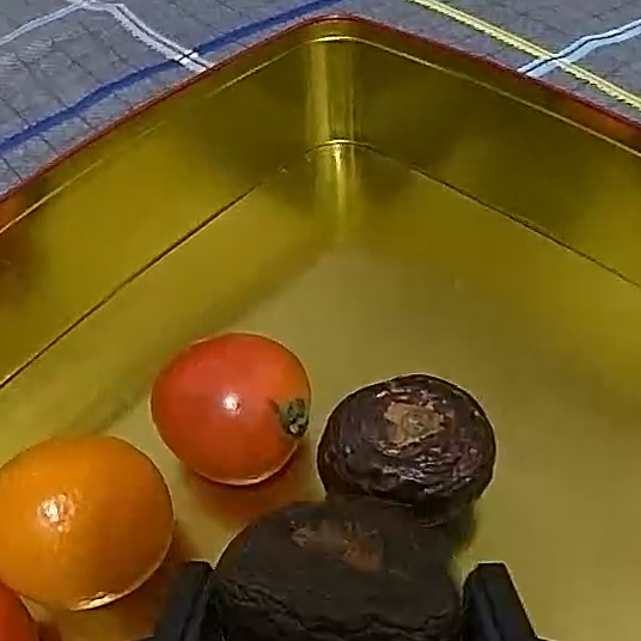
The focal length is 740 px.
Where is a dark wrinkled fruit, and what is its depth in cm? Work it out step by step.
Position in the image: (334, 599)
Edge pixels: (218, 613), (458, 595)
Span in the image = sqrt((458 - 218)^2 + (613 - 595)^2) = 241 px
Physical span ≈ 3.5 cm
Distance = focal length * physical span / span in the image = 740 * 3.5 / 241 = 10.7 cm
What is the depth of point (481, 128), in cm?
19.0
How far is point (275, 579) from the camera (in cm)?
10.4
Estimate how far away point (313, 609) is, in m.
0.099
